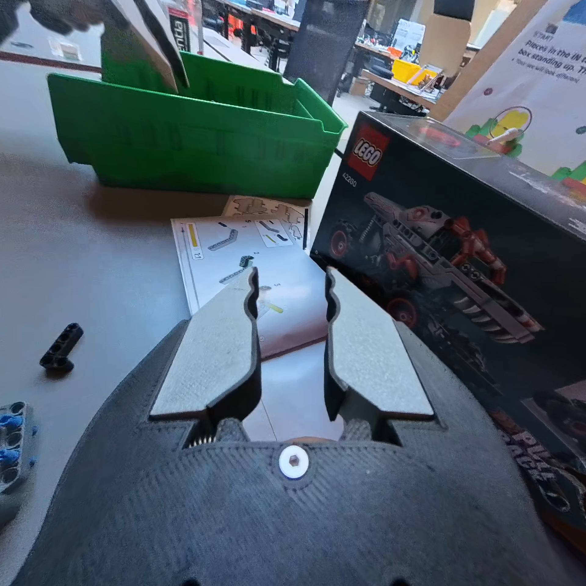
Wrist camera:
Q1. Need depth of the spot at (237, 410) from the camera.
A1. 0.069 m

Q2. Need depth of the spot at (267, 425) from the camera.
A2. 0.158 m

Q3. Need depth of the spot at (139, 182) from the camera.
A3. 0.287 m

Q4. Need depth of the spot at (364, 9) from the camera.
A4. 1.060 m

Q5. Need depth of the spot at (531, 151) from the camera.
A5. 0.220 m

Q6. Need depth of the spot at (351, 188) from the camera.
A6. 0.203 m

